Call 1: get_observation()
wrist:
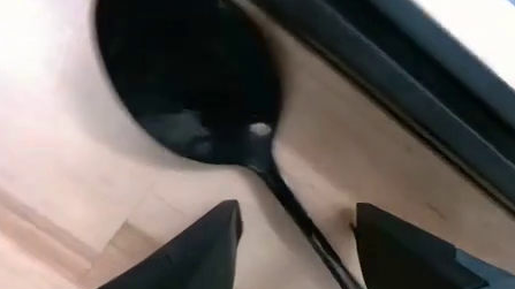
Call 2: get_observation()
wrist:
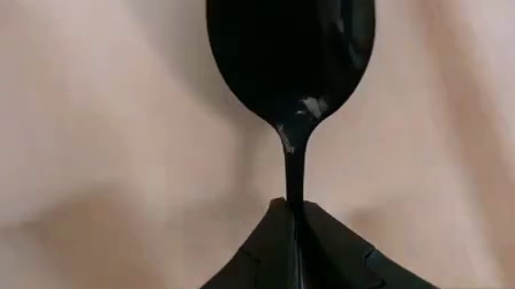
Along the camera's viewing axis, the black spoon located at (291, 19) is 3 inches out.
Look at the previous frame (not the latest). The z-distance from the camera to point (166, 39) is 3 inches.
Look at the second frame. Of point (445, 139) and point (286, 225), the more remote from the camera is point (445, 139).
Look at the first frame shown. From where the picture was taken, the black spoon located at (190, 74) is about 3 inches away.
